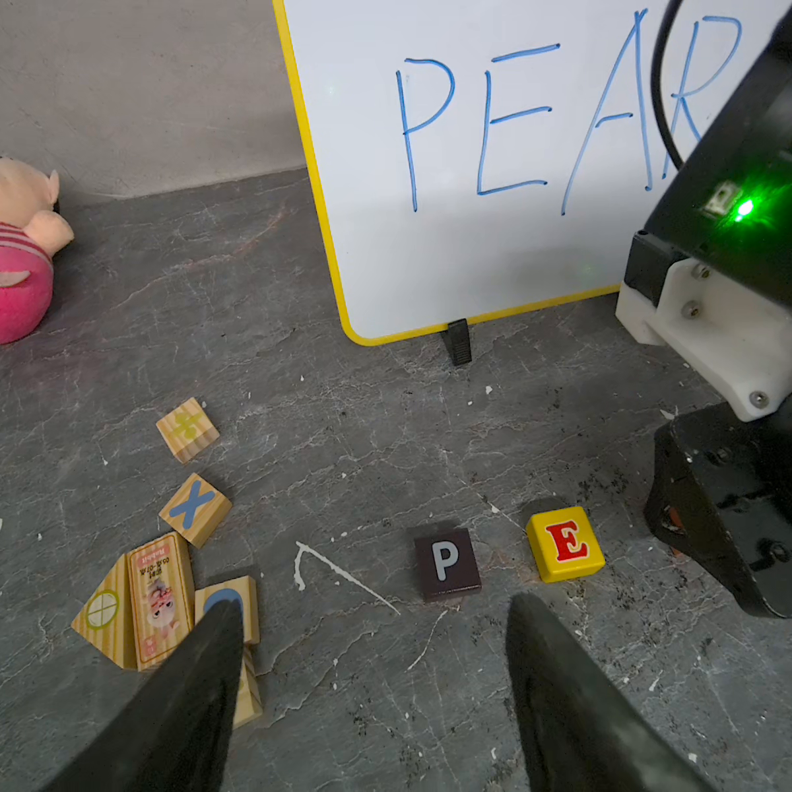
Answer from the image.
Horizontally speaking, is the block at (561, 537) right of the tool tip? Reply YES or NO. YES
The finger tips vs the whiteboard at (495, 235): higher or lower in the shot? Lower.
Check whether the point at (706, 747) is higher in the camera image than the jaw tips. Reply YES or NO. NO.
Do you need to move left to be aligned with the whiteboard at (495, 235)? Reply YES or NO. NO
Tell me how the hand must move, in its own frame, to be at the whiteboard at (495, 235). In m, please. Right 0.078 meters, up 0.035 meters, forward 0.232 meters.
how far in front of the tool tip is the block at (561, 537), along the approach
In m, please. About 0.108 meters.
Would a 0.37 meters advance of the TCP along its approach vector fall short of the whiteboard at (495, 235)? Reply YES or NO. NO
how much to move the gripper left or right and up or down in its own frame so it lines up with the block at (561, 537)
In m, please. Right 0.097 meters, down 0.085 meters.
